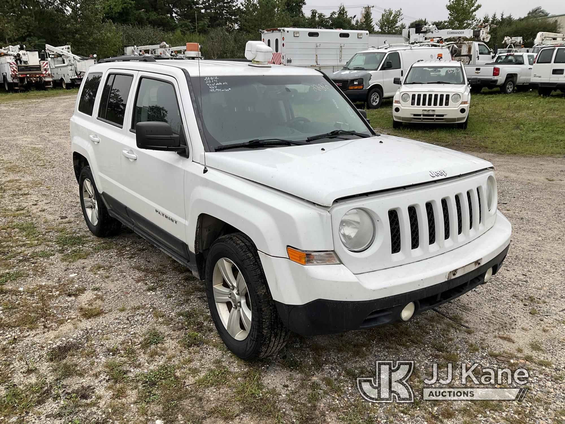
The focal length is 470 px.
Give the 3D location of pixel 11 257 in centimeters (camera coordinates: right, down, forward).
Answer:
(-291, 49, 503)

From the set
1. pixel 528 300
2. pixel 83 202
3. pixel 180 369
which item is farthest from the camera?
pixel 83 202

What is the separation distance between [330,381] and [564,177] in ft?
23.9

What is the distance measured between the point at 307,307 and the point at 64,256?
11.5ft

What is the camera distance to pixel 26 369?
3168 mm

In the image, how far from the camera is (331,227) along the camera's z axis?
2553 mm

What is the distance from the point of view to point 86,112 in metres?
5.33

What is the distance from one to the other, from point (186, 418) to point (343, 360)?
44.5 inches

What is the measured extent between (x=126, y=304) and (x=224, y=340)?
120 cm

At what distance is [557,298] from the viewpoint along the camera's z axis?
13.4ft

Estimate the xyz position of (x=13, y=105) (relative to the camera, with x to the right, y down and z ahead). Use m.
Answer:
(-11.35, -4.48, 19.84)

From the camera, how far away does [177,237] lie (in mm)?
3721

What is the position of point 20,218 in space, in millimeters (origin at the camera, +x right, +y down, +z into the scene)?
(-3503, 93, 6281)

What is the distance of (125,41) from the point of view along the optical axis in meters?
43.9

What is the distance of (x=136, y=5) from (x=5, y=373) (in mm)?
68601

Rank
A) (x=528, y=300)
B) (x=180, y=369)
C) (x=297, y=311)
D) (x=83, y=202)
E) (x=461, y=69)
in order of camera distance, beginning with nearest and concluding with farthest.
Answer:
(x=297, y=311), (x=180, y=369), (x=528, y=300), (x=83, y=202), (x=461, y=69)

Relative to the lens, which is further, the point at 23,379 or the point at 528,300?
the point at 528,300

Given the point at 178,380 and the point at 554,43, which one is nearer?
the point at 178,380

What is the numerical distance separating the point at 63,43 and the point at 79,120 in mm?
36445

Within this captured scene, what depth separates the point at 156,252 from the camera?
5184 millimetres

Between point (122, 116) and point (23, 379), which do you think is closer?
point (23, 379)

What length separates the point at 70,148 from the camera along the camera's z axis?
1153 centimetres

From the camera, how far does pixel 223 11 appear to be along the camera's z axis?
6825 cm
